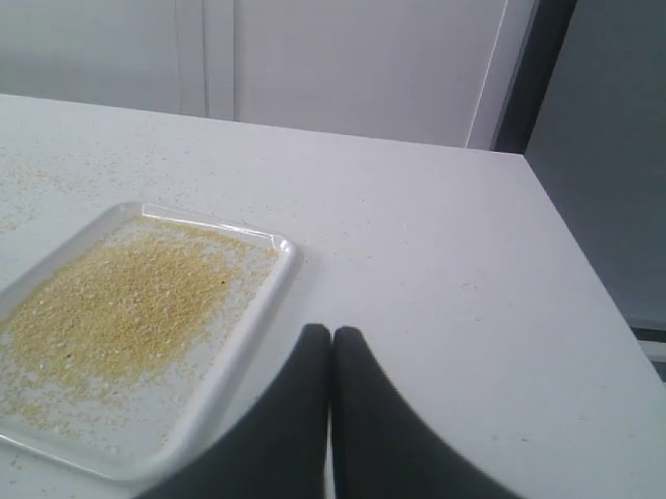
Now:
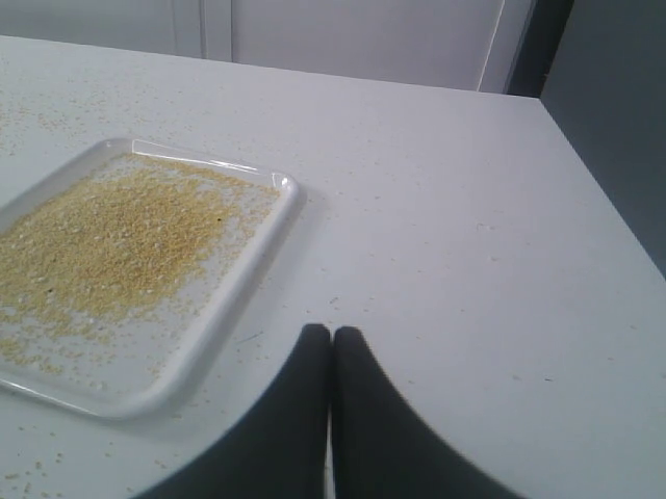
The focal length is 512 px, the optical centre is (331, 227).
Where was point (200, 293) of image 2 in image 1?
[205, 357]
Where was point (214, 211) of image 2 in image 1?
[218, 274]
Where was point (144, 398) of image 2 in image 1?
[154, 461]
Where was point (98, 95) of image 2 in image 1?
[110, 157]
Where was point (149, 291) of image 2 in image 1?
[158, 355]
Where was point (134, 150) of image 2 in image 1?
[144, 213]
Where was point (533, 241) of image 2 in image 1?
[514, 301]
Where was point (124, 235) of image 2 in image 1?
[135, 300]
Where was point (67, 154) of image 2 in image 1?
[82, 218]
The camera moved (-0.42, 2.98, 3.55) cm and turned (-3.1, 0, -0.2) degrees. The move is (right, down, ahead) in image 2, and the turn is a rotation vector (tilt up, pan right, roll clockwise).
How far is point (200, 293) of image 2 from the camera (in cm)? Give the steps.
In image 1: (205, 357)
Lens distortion: small
With the camera's turn undone = (205, 357) rotated by (3.1, 0, 0.2) degrees = (206, 327)
Disparity in y = 327 - 293 = 34 px
Pixels from centre = 327 - 227 = 100 px
Depth = (focal length * move down - pixels from centre * move ahead) / disparity = (512 * 2.98 - 100 * 3.55) / 34 = (1525.76 - 355) / 34 = 1170.76 / 34 = 34.4 cm
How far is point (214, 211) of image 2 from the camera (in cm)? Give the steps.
In image 1: (218, 274)
Lens distortion: small
With the camera's turn undone = (218, 274) rotated by (3.1, 0, 0.2) degrees = (218, 246)
Disparity in y = 246 - 211 = 35 px
Pixels from centre = 246 - 227 = 19 px
Depth = (focal length * move down - pixels from centre * move ahead) / disparity = (512 * 2.98 - 19 * 3.55) / 35 = (1525.76 - 67.45) / 35 = 1458.31 / 35 = 41.7 cm
